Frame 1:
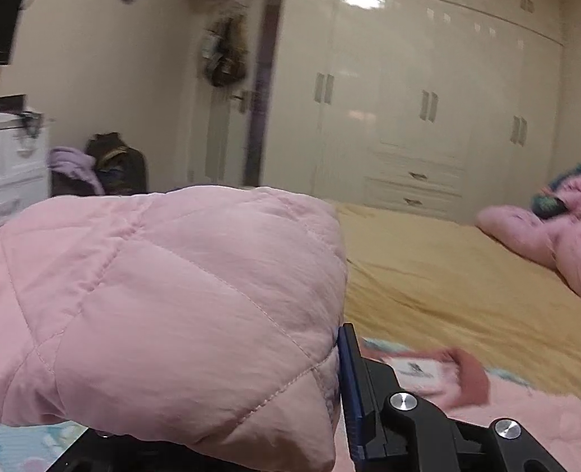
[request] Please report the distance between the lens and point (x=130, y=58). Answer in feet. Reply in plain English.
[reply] Point (x=130, y=58) sits 7.0 ft from the camera.
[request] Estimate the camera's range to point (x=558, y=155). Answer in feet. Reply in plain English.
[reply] In camera coordinates, point (x=558, y=155) has a depth of 7.2 ft.
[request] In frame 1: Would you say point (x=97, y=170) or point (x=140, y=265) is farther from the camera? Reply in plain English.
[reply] Comparing point (x=140, y=265) and point (x=97, y=170), the more distant object is point (x=97, y=170).
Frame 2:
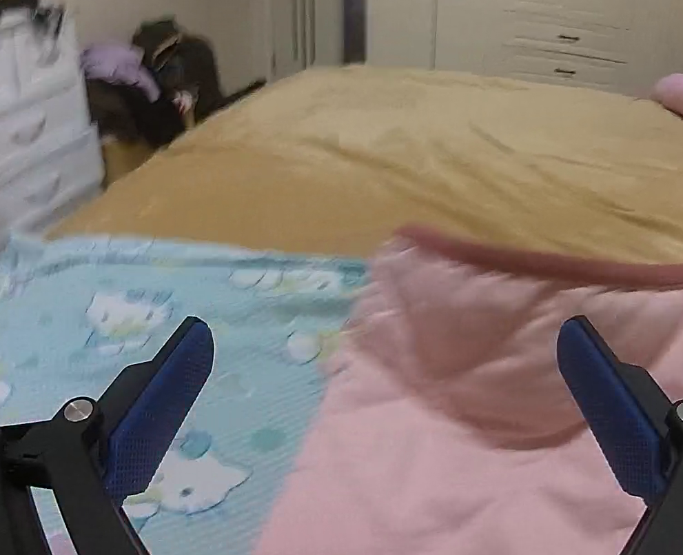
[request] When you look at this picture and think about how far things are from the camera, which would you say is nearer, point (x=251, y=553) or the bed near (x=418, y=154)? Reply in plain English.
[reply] When point (x=251, y=553) and the bed near (x=418, y=154) are compared by distance to the camera, the closer is point (x=251, y=553).
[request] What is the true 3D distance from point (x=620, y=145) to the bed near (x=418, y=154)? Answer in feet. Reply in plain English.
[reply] Measured point to point, point (x=620, y=145) and the bed near (x=418, y=154) are 1.7 ft apart.
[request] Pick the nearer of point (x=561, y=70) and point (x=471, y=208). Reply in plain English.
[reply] Depth-wise, of point (x=561, y=70) and point (x=471, y=208), the nearer is point (x=471, y=208).
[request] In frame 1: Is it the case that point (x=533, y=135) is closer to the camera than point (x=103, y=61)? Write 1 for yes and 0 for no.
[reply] 0
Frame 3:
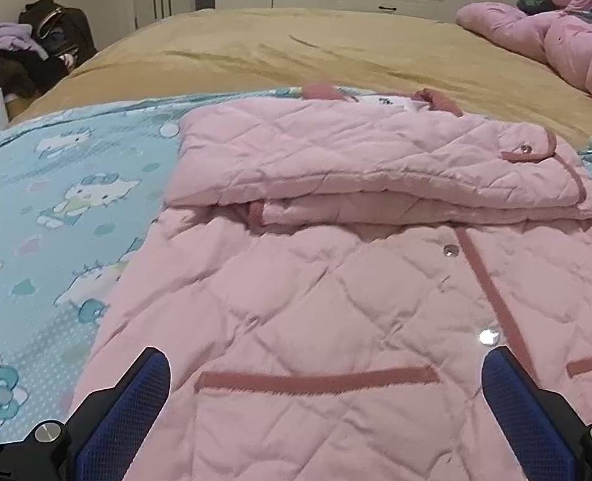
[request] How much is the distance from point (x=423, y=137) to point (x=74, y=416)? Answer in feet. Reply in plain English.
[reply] A string stretched from point (x=423, y=137) to point (x=74, y=416) would measure 1.3 ft.
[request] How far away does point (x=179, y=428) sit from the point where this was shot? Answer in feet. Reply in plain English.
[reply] Seen from the camera, point (x=179, y=428) lies at a depth of 0.6 ft.
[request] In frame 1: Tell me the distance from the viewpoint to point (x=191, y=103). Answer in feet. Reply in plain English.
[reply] From the look of it, point (x=191, y=103) is 10.2 ft from the camera.
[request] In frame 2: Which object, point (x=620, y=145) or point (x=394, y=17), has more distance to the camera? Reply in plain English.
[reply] Between point (x=394, y=17) and point (x=620, y=145), the one that lies farther from the camera is point (x=394, y=17).
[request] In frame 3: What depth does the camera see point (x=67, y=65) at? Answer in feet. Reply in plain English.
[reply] Looking through the camera, point (x=67, y=65) is about 4.9 ft away.
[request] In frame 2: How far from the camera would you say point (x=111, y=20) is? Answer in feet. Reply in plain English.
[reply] The z-distance from the camera to point (x=111, y=20) is 4.9 ft.
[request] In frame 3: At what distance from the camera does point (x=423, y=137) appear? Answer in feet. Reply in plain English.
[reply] The depth of point (x=423, y=137) is 1.2 ft.
